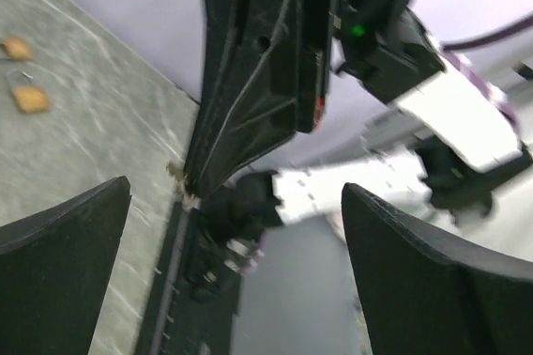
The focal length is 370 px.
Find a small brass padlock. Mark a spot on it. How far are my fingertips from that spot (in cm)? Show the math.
Where the fingertips would meet: at (234, 188), depth ~ 14.9 cm
Small brass padlock: at (30, 98), depth ~ 45.2 cm
Ahead = object depth - fingertip depth = 45.2 - 14.9 = 30.3 cm
Right of the fingertips ~ -26.6 cm
Down from the fingertips ~ -7.6 cm
Total distance = sqrt(ahead**2 + right**2 + down**2) = sqrt(30.3**2 + (-26.6)**2 + (-7.6)**2) = 41.0 cm
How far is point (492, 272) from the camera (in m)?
0.064
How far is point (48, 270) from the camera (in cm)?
9.0
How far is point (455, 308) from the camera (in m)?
0.067
